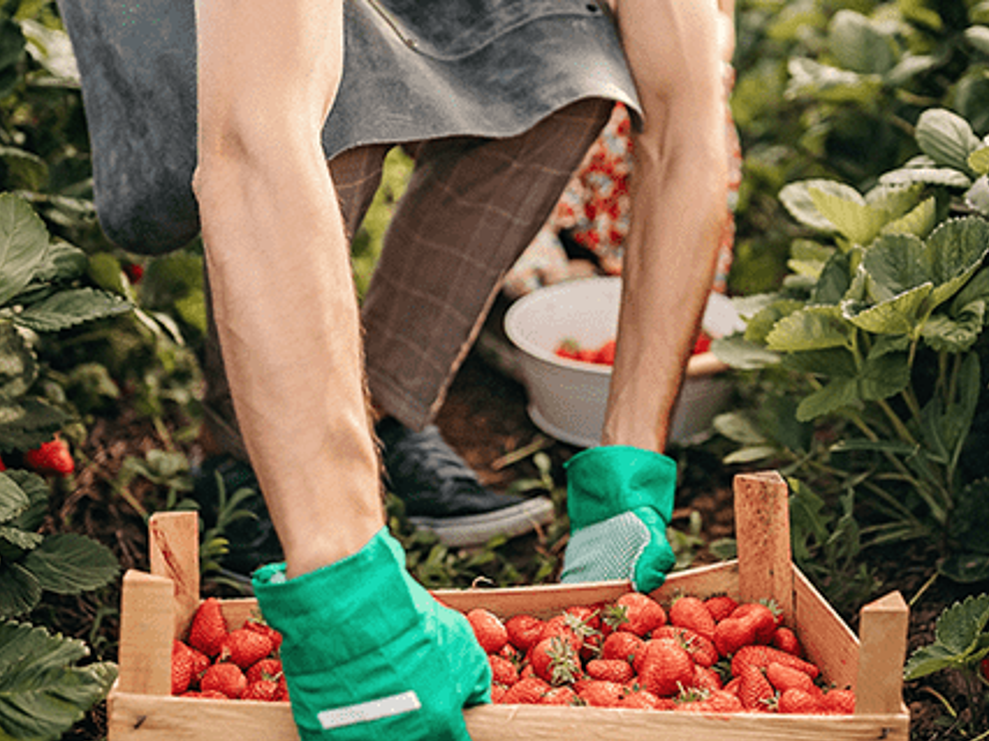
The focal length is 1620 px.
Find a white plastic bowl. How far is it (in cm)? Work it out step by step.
Location: (589, 383)
Endpoints: (503, 332), (733, 390)
Span in the image = sqrt((733 - 503)^2 + (390 - 332)^2) = 237 px
Physical span ≈ 23.8 cm
Depth = focal length * physical span / span in the image = 1620 * 23.8 / 237 = 162.7 cm
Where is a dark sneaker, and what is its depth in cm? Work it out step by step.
Location: (450, 489)
Endpoints: (376, 429), (526, 531)
Span in the image = sqrt((526 - 376)^2 + (531 - 429)^2) = 181 px
Physical span ≈ 16.7 cm
Depth = focal length * physical span / span in the image = 1620 * 16.7 / 181 = 149.5 cm
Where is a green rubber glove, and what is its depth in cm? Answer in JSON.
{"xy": [381, 705], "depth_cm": 97.3}
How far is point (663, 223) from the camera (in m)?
1.305
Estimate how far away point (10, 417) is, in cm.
122.0
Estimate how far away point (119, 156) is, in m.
1.255
